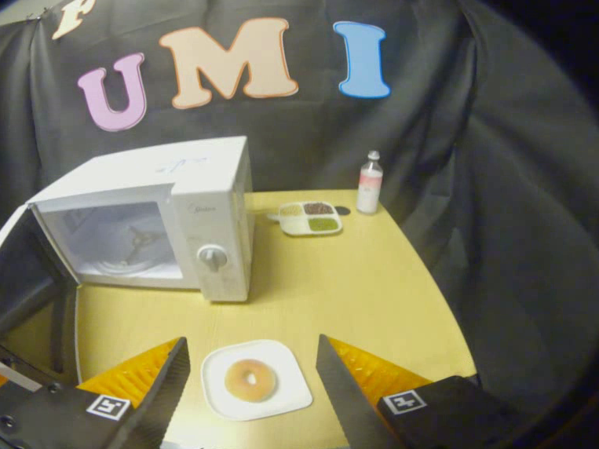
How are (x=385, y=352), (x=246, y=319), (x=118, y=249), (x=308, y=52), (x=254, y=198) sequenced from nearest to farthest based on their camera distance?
(x=385, y=352), (x=246, y=319), (x=118, y=249), (x=308, y=52), (x=254, y=198)

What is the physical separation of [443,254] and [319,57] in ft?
2.98

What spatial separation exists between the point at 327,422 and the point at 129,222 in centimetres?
64.9

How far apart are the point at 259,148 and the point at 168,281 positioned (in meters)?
0.51

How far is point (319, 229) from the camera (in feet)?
2.00

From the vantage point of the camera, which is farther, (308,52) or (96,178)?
(308,52)

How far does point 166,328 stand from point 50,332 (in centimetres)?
28.9

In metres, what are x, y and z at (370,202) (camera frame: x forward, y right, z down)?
(0.674, 0.199, -0.068)

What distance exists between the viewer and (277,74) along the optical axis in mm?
584

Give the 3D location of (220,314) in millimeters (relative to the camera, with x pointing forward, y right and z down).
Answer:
(393, -132, 177)

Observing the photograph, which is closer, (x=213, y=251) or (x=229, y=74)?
(x=213, y=251)

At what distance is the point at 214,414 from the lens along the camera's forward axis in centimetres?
22.8

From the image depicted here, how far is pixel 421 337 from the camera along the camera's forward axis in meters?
0.35

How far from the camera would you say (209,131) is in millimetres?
664

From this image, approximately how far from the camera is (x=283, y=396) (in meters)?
0.26

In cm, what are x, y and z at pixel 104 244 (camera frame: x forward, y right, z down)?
(45.0, -44.3, 4.7)

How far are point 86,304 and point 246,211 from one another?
0.41 meters

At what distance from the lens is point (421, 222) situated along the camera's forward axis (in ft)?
2.99

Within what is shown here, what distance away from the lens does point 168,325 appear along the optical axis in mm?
357

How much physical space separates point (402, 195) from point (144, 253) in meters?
0.84

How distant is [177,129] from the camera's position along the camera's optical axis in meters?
0.65

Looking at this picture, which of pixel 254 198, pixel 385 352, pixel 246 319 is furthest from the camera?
pixel 254 198
